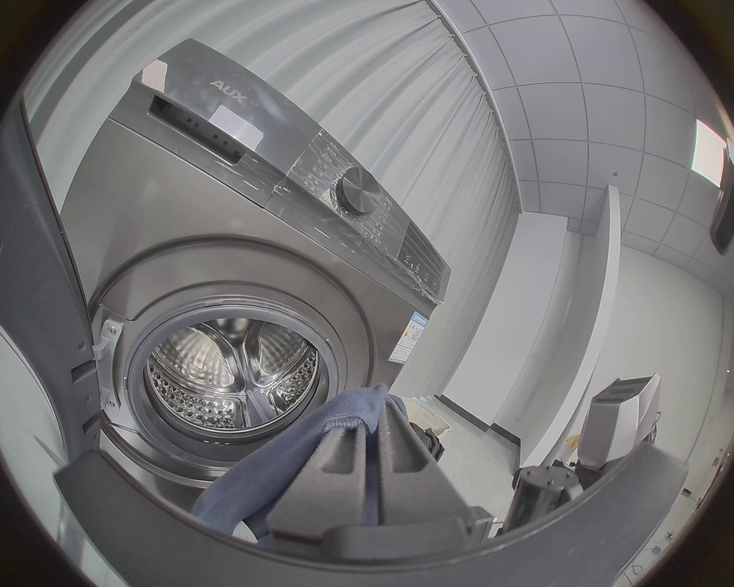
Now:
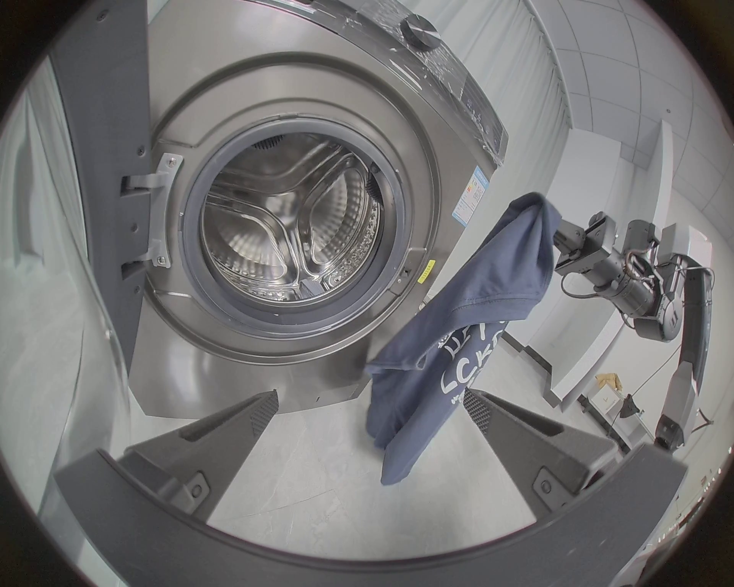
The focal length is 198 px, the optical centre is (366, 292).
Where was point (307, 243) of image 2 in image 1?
[255, 358]
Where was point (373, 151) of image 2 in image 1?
[302, 328]
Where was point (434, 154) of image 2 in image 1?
[367, 316]
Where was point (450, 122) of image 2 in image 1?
[385, 283]
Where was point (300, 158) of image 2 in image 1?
hidden
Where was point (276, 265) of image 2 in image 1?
[224, 375]
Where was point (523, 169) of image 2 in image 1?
[476, 260]
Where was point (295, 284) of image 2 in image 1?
[241, 394]
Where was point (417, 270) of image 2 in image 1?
hidden
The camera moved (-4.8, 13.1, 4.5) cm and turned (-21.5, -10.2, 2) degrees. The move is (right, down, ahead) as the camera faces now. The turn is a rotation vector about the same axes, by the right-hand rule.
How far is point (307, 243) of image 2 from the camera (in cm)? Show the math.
Match in image 1: (255, 358)
Lens distortion: too large to triangulate
Estimated depth ≈ 55.3 cm
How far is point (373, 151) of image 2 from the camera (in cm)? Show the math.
Match in image 1: (302, 328)
Lens distortion: too large to triangulate
Estimated depth ≈ 22.2 cm
